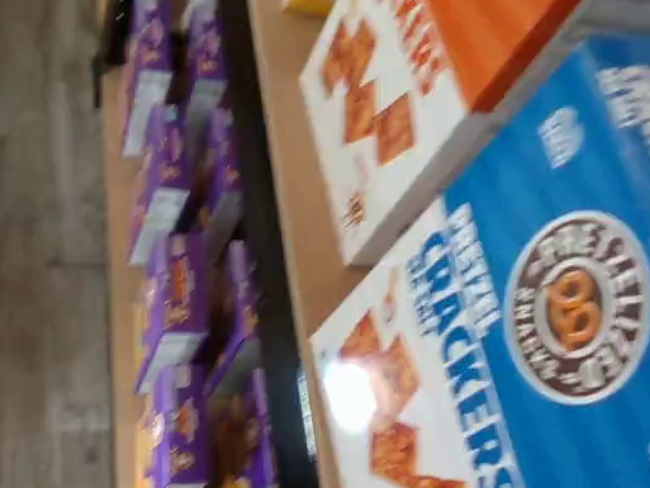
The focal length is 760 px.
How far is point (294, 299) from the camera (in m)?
0.422
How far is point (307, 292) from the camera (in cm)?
42.0
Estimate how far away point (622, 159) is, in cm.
21.6
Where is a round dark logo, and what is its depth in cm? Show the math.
Position in the image: (579, 297)
Opposite edges: (579, 212), (579, 403)
Size in the image = 403 - 212 = 191 px
Actual size: about 5.7 cm
Depth = focal length * actual size / size in the image = 760 * 5.7 / 191 = 22.7 cm
